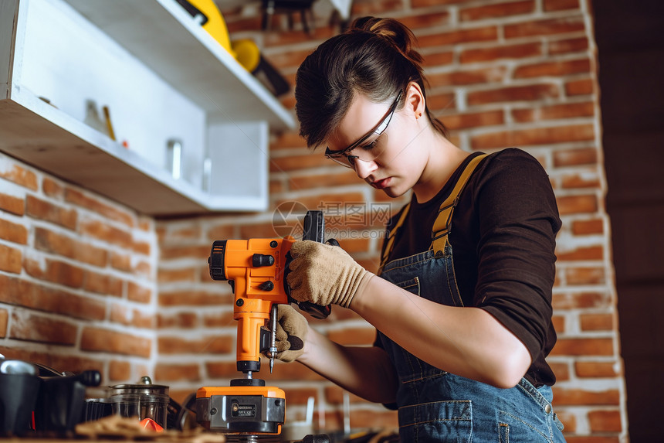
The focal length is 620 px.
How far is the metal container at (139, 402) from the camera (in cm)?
122.1
